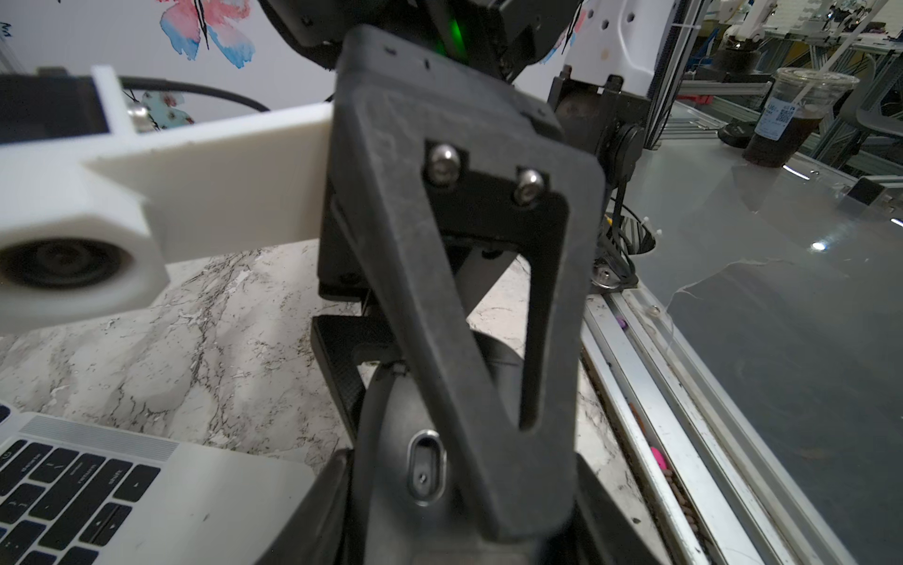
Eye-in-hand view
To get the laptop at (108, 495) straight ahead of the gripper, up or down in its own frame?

Down.

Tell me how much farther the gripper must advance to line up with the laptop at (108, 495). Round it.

Approx. 2 in.

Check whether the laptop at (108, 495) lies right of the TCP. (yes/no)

No.

